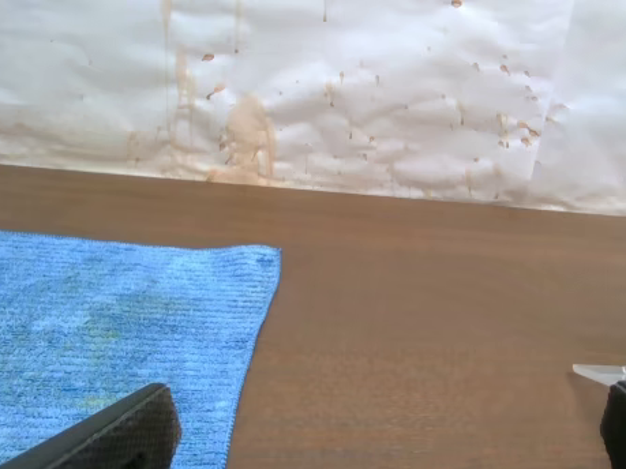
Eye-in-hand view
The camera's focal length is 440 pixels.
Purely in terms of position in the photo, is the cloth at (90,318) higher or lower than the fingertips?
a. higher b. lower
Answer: a. higher
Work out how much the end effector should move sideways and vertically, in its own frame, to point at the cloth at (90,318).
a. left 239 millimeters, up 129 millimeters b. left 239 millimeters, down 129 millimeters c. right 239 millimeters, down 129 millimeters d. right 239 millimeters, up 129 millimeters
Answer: b. left 239 millimeters, down 129 millimeters
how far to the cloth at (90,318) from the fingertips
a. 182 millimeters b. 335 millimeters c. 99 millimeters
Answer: b. 335 millimeters
